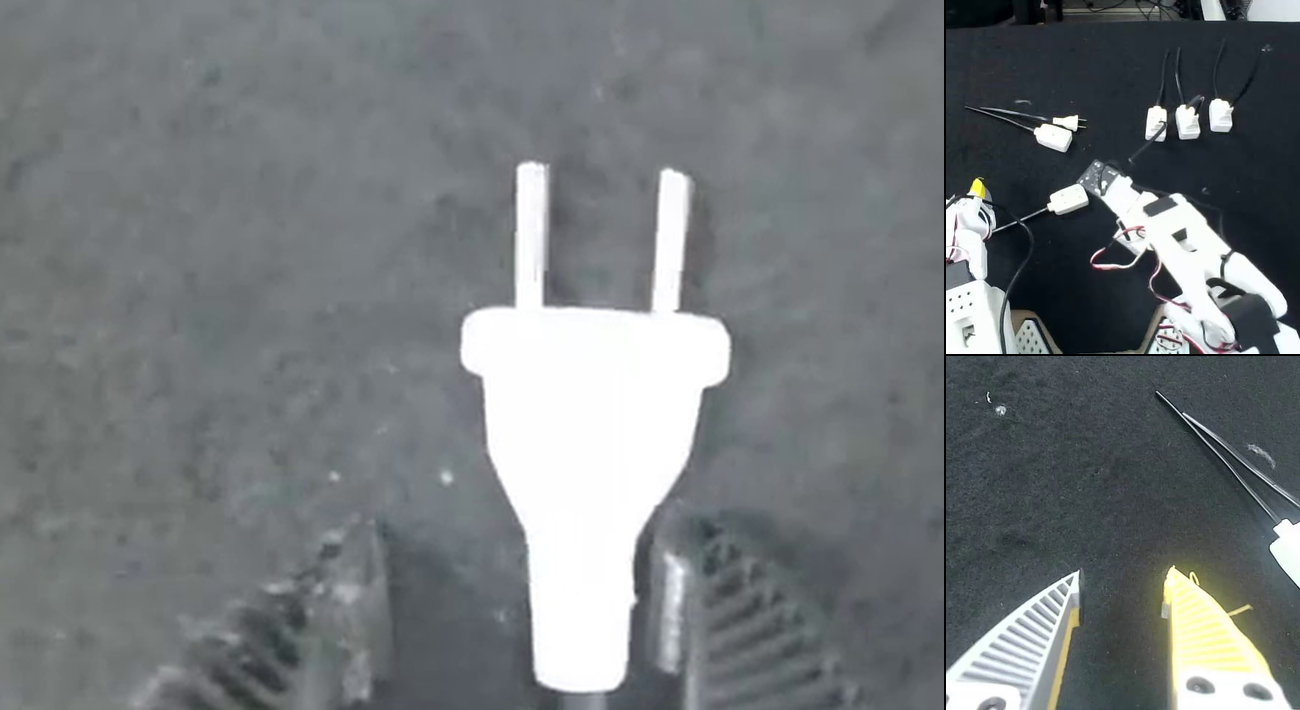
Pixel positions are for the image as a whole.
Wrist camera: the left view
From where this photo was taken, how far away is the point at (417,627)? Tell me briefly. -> The camera is separated from the point at (417,627) by 11.9cm.
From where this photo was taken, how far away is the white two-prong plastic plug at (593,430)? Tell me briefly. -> The camera is separated from the white two-prong plastic plug at (593,430) by 10.4cm.
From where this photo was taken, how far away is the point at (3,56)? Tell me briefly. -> The camera is separated from the point at (3,56) by 10.3cm.
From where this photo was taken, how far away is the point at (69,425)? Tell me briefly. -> The camera is separated from the point at (69,425) by 11.2cm.
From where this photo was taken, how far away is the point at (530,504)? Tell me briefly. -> The camera is separated from the point at (530,504) by 11.0cm.
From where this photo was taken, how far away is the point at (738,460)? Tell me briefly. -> The camera is separated from the point at (738,460) by 11.6cm.
